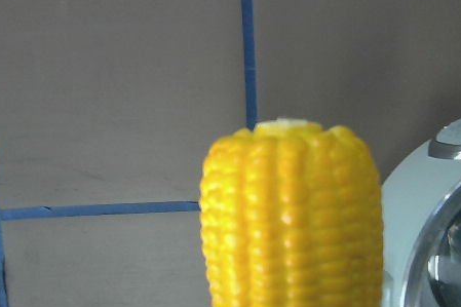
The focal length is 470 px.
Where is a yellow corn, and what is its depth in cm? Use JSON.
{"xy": [291, 198], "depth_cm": 11.4}
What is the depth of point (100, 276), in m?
0.443
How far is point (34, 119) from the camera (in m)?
0.423
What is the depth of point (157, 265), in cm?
44.2
